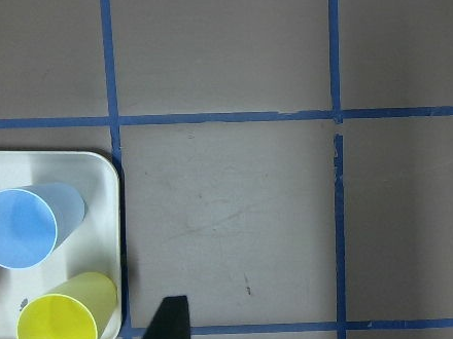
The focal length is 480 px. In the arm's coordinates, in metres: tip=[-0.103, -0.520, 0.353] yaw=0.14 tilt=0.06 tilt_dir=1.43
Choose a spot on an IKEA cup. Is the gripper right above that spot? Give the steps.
IKEA cup: at (22, 222)
Where the gripper would land: (304, 168)
Offset right in the image ≈ -0.290 m
Offset up in the image ≈ -0.044 m
Image right, in the arm's axes = (cos(yaw), sin(yaw)) = (cos(0.14), sin(0.14)) = (0.990, 0.140)
Image up, in the arm's axes = (-sin(yaw), cos(yaw)) = (-0.140, 0.990)
Move = offset right × image right + offset up × image up = -0.290 × (0.990, 0.140) + (-0.044) × (-0.140, 0.990) = (-0.281, -0.084) m
Target = tip + move = (-0.103, -0.520) + (-0.281, -0.084) = (-0.384, -0.604) m
Length of the move = √((-0.281)² + (-0.084)²) = 0.293 m
Lined up (within 0.02 m)? 0.293 ≥ 0.02, so no
